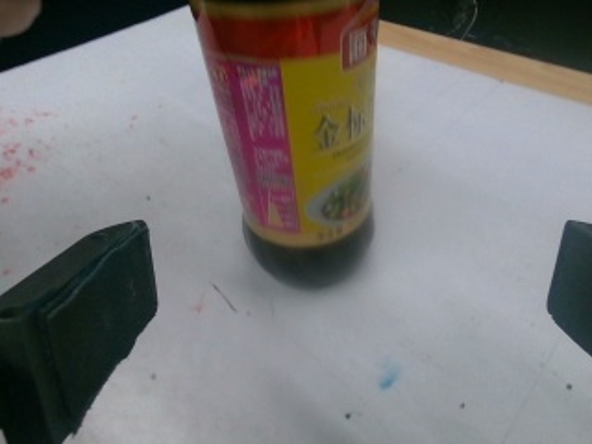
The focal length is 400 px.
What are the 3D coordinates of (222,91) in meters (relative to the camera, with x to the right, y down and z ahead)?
(-0.025, -0.044, 0.138)

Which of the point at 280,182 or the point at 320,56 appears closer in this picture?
the point at 320,56

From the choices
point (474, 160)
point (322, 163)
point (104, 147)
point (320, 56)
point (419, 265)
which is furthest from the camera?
point (104, 147)

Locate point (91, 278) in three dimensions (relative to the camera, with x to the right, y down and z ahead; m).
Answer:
(-0.033, 0.009, 0.068)

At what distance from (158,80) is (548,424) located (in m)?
0.381

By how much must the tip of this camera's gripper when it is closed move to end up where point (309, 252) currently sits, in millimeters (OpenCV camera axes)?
(-9, 7, 66)

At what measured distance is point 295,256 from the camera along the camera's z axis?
0.592 ft

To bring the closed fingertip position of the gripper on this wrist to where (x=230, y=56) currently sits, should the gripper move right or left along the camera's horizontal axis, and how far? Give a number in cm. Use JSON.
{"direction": "left", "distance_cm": 3.5}

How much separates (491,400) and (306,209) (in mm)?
107

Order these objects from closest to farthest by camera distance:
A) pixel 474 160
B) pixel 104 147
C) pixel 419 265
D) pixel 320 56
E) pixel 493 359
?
pixel 320 56, pixel 493 359, pixel 419 265, pixel 474 160, pixel 104 147

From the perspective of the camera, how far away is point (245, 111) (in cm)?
13.6

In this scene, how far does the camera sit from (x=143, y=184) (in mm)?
271

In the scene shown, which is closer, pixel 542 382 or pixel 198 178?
pixel 542 382

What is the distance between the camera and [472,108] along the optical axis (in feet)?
0.996

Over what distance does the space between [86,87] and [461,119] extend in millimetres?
330

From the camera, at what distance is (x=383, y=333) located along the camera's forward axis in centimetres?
18.1

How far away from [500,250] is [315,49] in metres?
0.151

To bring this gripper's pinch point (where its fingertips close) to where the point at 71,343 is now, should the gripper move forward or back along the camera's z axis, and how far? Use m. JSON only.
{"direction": "back", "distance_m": 0.049}

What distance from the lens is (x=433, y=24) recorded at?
1.531m

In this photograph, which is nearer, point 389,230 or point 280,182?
point 280,182

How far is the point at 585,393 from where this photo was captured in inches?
6.07

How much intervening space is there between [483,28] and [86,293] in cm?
203.6

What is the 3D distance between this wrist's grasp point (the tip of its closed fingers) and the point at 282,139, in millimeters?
48

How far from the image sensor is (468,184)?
245 millimetres

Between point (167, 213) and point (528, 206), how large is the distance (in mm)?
215

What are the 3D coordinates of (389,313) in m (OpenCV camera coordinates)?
(0.044, 0.043, 0.188)

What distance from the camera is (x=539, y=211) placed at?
224 millimetres
